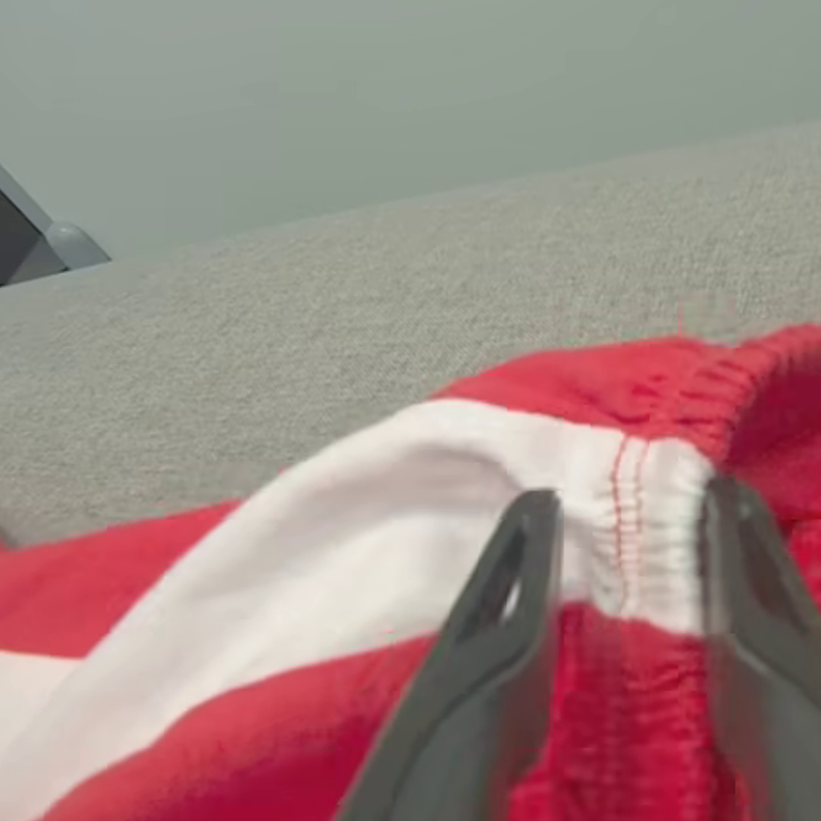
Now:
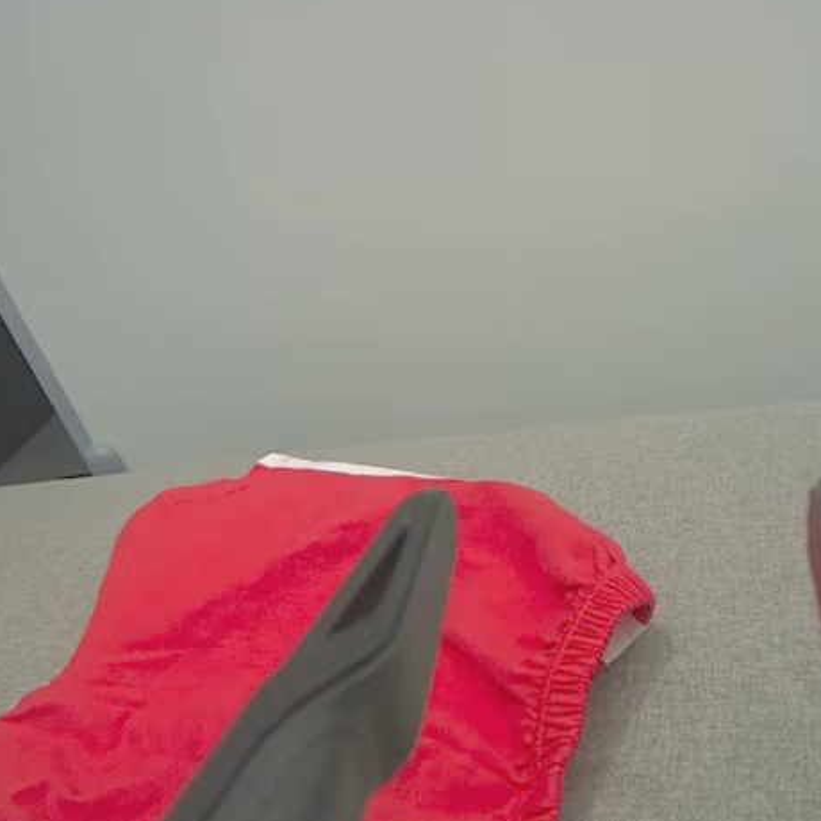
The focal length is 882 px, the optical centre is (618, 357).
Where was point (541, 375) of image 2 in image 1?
[630, 76]
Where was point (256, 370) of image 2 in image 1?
[231, 107]
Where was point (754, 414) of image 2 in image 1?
out of view
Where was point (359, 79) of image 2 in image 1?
out of view
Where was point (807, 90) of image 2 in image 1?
out of view
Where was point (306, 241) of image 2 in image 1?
out of view
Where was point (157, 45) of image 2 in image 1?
out of view
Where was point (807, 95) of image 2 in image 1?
out of view
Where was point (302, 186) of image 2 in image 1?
out of view
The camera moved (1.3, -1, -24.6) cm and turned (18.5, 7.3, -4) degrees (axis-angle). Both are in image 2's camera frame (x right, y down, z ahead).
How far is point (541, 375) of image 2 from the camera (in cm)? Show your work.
Match in image 1: (630, 76)
Lens distortion: small
With the camera's turn undone = (630, 76) rotated by (-18.5, -7.3, 4) degrees = (527, 367)
Shift in x = 527 - 541 = -14 px
Pixels from centre = 527 - 618 = -91 px
Depth = (focal length * move right - pixels from centre * move ahead) / shift = (882 * 1.3 - (-91) * (-24.6)) / (-14) = (1146.6 - 2238.6) / (-14) = -1092 / (-14) = 78.0 cm
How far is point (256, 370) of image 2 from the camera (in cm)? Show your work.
Match in image 1: (231, 107)
Lens distortion: small
With the camera's turn undone = (231, 107) rotated by (-18.5, -7.3, 4) degrees = (118, 361)
Shift in x = 118 - 256 = -138 px
Pixels from centre = 118 - 618 = -500 px
Depth = (focal length * move right - pixels from centre * move ahead) / shift = (882 * 1.3 - (-500) * (-24.6)) / (-138) = (1146.6 - 12300) / (-138) = -11153.4 / (-138) = 80.8 cm
